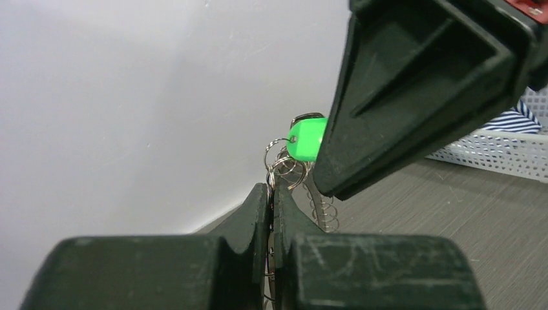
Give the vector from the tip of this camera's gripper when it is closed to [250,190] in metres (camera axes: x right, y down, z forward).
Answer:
(-0.061, 0.072, 0.607)

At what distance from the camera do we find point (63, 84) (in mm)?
533

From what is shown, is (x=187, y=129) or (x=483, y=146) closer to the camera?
(x=483, y=146)

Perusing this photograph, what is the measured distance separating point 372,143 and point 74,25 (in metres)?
0.630

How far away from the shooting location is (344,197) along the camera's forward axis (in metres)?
0.123

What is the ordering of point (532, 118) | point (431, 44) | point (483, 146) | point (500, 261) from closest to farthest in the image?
point (431, 44) → point (500, 261) → point (483, 146) → point (532, 118)

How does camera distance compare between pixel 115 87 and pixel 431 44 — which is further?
pixel 115 87

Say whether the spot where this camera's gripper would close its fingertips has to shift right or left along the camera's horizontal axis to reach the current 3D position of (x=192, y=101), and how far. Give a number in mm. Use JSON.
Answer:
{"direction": "left", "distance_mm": 185}

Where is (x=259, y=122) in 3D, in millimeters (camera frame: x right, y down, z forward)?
(-37, -89, 725)

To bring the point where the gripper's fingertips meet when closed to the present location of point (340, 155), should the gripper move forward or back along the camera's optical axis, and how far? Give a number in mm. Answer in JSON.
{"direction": "back", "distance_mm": 31}

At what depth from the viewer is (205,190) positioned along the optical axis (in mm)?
704

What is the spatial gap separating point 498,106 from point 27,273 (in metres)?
0.807

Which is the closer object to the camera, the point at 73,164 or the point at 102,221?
the point at 73,164

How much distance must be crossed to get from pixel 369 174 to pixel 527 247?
0.399 metres

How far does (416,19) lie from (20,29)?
25.74 inches

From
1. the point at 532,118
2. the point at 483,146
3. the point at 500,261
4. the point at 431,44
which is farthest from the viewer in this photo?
the point at 532,118

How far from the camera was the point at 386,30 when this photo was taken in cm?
11.7

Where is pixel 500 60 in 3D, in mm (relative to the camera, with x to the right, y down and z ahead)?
(67, -28, 81)

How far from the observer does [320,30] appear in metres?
0.740

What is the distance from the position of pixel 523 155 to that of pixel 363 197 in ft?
0.855

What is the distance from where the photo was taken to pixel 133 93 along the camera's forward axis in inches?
23.12

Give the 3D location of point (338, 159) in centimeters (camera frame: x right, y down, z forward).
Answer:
(2.8, 0.1, 11.8)

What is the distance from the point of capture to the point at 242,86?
68.5 cm

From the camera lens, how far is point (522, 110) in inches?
22.27

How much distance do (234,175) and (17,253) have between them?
0.475m

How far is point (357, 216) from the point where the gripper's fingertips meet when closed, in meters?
0.419

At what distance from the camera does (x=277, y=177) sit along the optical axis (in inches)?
5.77
